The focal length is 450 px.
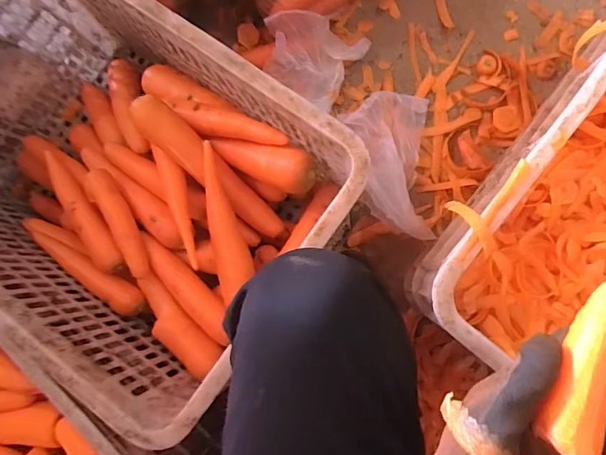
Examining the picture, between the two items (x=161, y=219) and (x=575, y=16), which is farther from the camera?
(x=575, y=16)

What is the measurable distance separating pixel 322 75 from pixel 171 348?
0.444 metres

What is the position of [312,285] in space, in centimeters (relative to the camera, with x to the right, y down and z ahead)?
(0.7, 3.7, 29.7)

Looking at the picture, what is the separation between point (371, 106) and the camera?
0.677 m

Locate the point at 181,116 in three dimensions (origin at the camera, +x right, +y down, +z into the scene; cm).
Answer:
(-14.8, -13.7, 55.6)

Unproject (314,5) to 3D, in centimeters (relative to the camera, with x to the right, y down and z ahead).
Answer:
(1.8, -33.1, 66.5)

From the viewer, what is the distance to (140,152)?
24.03 inches

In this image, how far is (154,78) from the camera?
61.8 cm

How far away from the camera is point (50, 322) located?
1.568 feet

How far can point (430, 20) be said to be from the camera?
69.8cm

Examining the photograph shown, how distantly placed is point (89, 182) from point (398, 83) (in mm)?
468

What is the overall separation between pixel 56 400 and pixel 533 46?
0.777 m

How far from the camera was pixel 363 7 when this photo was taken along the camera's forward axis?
2.332 ft

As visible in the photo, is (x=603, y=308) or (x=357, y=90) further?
(x=357, y=90)

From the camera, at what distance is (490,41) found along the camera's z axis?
684 millimetres

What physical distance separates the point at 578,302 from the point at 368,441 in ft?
1.214

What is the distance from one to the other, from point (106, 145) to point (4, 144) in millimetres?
171

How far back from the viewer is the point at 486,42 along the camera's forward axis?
0.685 meters

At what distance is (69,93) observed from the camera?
71.7 centimetres

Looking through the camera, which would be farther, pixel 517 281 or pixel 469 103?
pixel 469 103

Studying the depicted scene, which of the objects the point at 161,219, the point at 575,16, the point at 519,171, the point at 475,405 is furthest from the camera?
the point at 575,16

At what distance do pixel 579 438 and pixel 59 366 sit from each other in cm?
42.9

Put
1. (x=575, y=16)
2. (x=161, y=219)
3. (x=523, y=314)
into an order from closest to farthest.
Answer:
(x=523, y=314)
(x=161, y=219)
(x=575, y=16)
